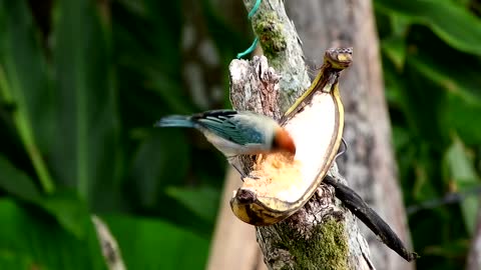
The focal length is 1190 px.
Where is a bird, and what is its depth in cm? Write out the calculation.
Position in the image: (235, 132)
Opposite edges: (155, 122), (295, 145)
Size in the image = √((295 - 155)² + (145 - 122)²) = 142 px
Real size ≈ 13.7 cm
Distance = focal length · real size / size in the image = 1190 · 13.7 / 142 = 114.8 cm
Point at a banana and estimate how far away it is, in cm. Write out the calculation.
Position in the image: (311, 152)
Opposite edges: (257, 224), (351, 48)
Size in the image = √((351 - 257)² + (224 - 48)²) = 200 px
Real size ≈ 19.4 cm
Distance = focal length · real size / size in the image = 1190 · 19.4 / 200 = 115.4 cm
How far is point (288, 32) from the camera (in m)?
1.245
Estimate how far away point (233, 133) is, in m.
1.148
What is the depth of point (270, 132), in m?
1.126
